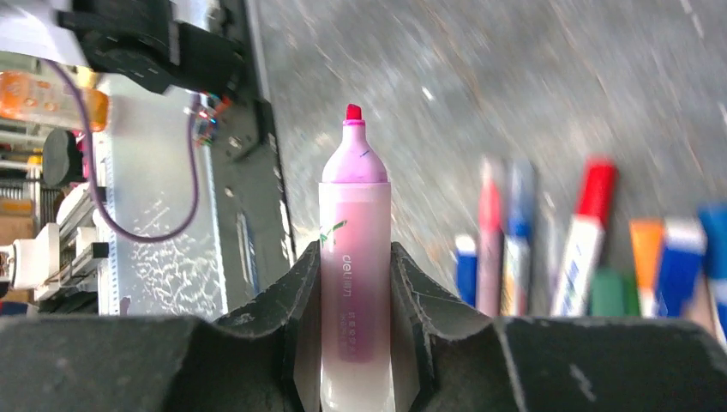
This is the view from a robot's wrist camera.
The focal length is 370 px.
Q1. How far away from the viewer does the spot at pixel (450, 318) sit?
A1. Maybe 7.5 cm.

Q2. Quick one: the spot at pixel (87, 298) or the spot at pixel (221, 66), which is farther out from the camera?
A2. That would be the spot at pixel (87, 298).

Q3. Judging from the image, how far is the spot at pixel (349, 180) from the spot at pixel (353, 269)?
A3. Around 3.2 cm.

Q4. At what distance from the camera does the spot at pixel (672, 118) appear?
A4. The depth is 16.5 cm.

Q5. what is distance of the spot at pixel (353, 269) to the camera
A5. Depth: 13.3 cm.

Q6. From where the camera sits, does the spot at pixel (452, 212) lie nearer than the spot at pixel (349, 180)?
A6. no

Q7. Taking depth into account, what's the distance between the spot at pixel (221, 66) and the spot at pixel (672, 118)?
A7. The distance is about 35.8 cm.

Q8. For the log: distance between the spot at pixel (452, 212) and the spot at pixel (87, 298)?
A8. Approximately 88.9 cm.

